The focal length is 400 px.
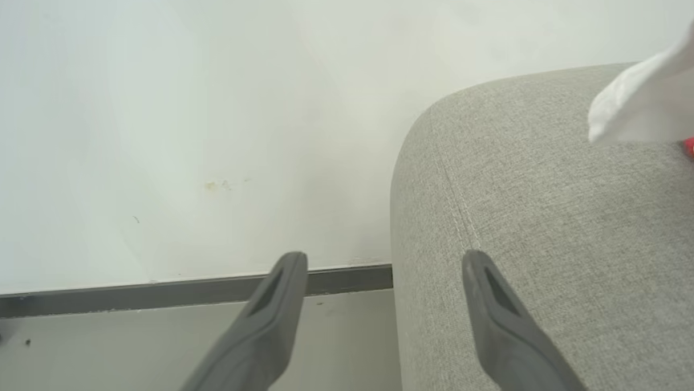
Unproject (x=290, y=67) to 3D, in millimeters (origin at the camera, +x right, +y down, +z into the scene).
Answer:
(-59, -137, 459)

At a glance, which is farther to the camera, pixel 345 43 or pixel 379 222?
pixel 379 222

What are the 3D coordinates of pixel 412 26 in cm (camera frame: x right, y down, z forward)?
(7.0, -17.4, 42.4)

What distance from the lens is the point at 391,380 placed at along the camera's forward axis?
475 mm

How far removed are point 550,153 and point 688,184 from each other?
70mm

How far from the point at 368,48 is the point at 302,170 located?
167 millimetres

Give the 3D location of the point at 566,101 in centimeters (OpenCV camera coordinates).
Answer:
(15.1, -6.6, 26.2)

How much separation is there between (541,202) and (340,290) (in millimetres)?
470

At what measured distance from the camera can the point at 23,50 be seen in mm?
477

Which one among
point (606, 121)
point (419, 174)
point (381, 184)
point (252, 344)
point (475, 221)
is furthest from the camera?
point (381, 184)

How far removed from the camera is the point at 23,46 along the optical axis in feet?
1.558

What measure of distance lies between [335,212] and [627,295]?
1.440ft

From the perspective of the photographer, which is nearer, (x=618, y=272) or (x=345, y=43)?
(x=618, y=272)

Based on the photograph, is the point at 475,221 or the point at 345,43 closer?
the point at 475,221

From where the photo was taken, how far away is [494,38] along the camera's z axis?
0.420 m

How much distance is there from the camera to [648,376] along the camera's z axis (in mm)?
100

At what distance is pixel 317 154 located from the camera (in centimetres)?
50.8

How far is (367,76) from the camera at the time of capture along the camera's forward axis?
45.4 cm

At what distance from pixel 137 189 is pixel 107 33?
189 millimetres

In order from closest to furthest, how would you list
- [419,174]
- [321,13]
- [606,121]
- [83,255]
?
[606,121]
[419,174]
[321,13]
[83,255]

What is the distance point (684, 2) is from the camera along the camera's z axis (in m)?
0.378

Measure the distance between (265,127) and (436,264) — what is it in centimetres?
34.1

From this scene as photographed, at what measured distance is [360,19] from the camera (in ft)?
1.402
